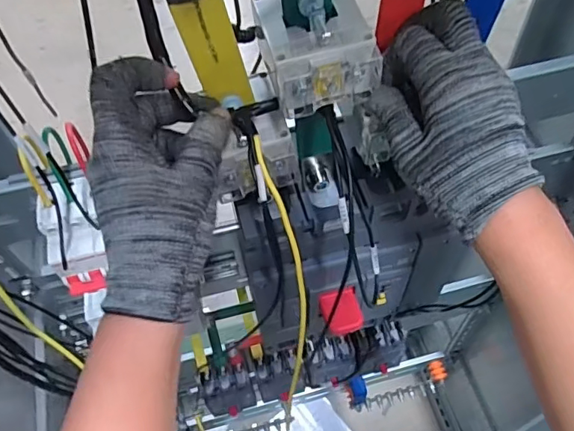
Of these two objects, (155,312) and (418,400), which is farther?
(418,400)

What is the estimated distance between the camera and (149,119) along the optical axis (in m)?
0.326

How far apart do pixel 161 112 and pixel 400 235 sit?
23.0cm

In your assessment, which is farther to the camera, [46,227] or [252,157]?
[46,227]

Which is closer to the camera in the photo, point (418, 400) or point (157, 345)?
point (157, 345)

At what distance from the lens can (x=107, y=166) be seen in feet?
0.927

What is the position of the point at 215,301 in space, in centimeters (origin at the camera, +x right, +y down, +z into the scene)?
(-10.2, 12.3, 74.0)

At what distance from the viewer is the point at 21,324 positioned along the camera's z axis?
0.421m

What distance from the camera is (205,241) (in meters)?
0.292

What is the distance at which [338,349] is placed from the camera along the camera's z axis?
2.632 feet

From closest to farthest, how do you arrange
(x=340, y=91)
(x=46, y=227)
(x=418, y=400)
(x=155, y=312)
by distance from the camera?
(x=155, y=312) → (x=340, y=91) → (x=46, y=227) → (x=418, y=400)

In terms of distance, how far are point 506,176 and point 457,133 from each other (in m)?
0.037

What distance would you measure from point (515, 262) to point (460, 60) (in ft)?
0.392

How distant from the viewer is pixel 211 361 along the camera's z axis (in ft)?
2.549

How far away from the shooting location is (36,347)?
0.440m

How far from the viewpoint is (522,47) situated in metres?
0.666

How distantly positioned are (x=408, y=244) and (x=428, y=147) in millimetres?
168

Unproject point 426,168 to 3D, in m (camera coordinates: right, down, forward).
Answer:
(0.082, -0.027, 0.306)

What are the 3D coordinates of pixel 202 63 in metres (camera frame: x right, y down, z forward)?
(-0.052, -0.093, 0.327)

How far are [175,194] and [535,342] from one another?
227 mm

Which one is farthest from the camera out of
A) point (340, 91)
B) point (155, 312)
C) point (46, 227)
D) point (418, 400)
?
point (418, 400)

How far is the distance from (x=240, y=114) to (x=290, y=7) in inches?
2.74

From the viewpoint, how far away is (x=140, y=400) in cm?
27.4
